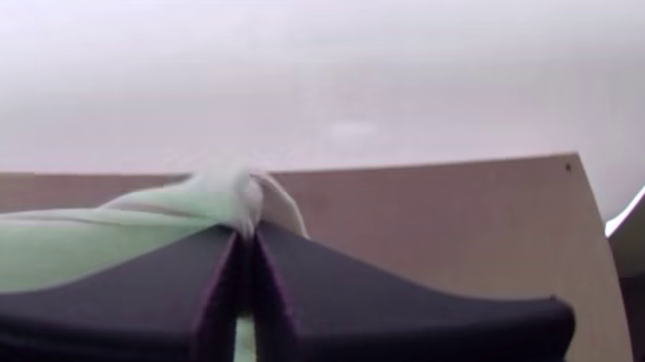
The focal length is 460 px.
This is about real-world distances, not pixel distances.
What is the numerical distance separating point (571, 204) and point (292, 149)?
32.5 centimetres

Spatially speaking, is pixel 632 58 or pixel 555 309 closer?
pixel 555 309

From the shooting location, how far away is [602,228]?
429 millimetres

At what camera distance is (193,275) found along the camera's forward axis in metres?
0.066

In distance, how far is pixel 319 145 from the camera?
0.528m

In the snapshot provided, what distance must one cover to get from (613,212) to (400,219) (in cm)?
54.3

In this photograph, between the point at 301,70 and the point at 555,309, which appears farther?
the point at 301,70

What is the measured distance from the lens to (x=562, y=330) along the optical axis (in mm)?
45

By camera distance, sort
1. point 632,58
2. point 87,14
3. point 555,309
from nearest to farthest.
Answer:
1. point 555,309
2. point 87,14
3. point 632,58

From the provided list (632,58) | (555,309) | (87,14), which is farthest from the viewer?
(632,58)

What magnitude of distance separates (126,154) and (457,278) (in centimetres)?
40.8

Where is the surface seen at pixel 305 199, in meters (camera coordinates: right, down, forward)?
(-0.018, 0.019, 0.486)

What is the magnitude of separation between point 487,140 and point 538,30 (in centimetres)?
15.7

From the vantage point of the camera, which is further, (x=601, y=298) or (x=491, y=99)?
(x=491, y=99)

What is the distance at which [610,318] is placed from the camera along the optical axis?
375mm

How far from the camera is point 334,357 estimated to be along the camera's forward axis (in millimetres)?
40

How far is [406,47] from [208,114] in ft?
0.727

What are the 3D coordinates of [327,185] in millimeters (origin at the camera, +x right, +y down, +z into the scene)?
(6, 5, 495)

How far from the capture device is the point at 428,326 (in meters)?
0.043

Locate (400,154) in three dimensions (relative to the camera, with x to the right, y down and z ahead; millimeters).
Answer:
(93, -30, 546)

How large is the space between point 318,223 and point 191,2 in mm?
248

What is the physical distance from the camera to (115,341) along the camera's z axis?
37 millimetres

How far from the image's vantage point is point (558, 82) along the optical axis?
464 millimetres
